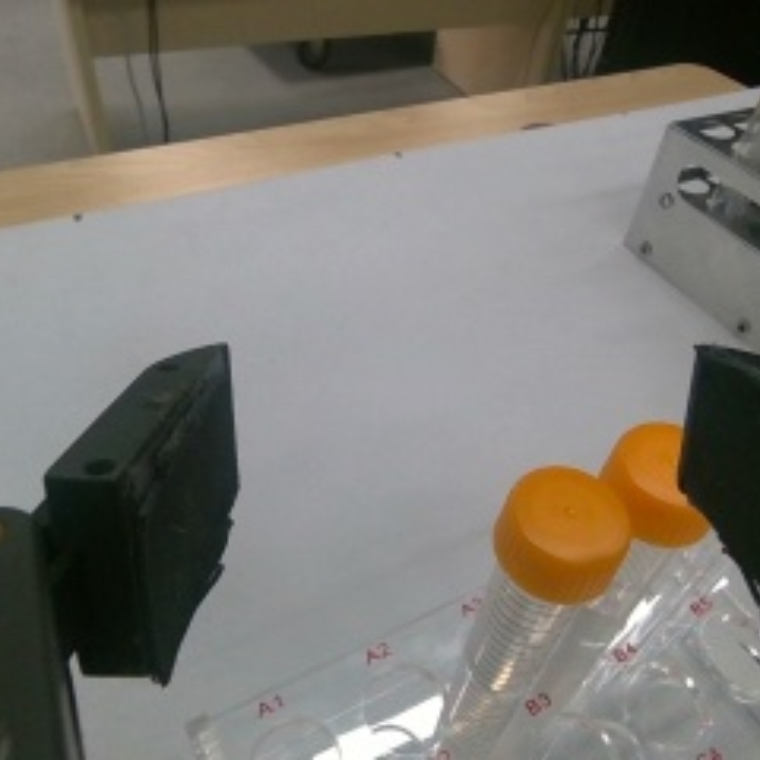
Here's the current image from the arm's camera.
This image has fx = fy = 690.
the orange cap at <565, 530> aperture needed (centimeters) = 2.0
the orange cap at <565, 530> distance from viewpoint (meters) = 0.109
